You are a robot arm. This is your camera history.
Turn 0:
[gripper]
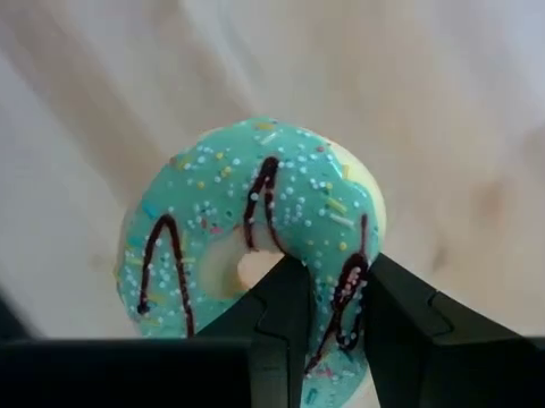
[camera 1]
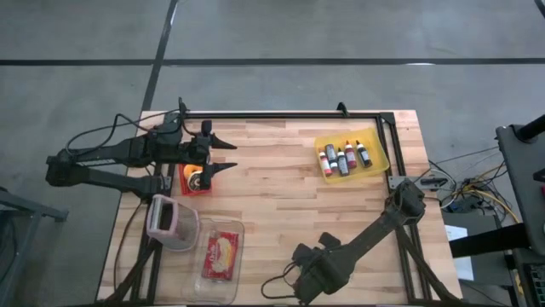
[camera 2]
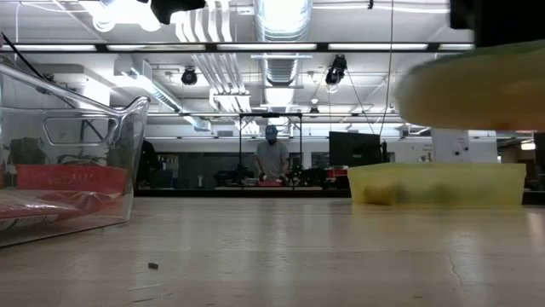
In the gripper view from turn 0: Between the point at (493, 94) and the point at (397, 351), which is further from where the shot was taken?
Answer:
The point at (493, 94).
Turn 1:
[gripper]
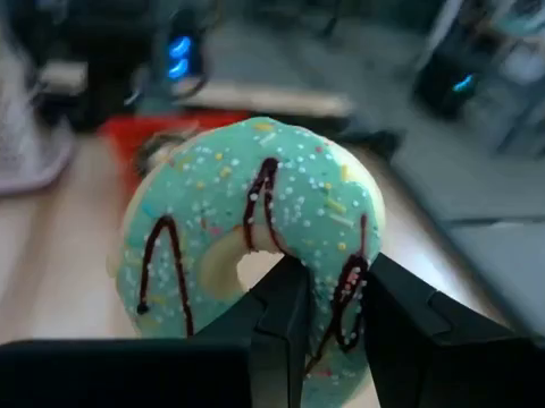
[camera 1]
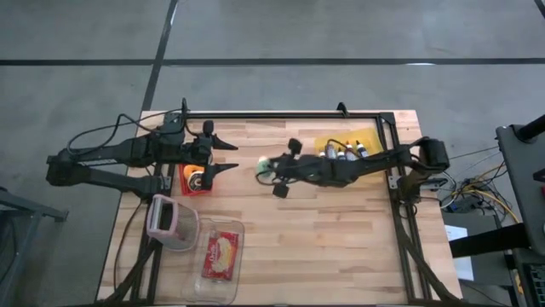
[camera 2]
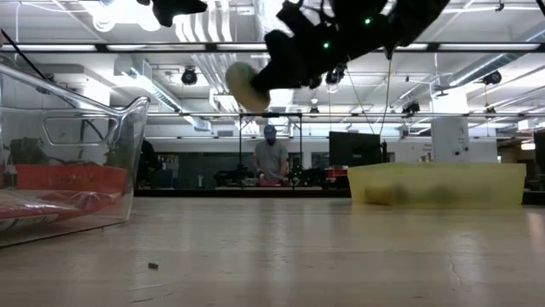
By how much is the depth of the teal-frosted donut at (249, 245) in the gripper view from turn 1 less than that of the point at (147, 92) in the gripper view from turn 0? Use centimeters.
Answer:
7.4 cm.
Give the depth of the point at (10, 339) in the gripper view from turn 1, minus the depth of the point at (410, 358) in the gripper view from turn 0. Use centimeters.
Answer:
19.4 cm.
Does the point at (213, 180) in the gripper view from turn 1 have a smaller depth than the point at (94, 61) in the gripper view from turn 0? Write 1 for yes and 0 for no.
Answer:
1
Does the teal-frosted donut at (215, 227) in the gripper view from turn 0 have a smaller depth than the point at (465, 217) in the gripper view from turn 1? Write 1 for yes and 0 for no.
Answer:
1
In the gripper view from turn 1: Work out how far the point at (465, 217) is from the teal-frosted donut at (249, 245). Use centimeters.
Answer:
230.7 cm.
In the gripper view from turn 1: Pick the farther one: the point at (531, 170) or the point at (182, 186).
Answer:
The point at (531, 170).
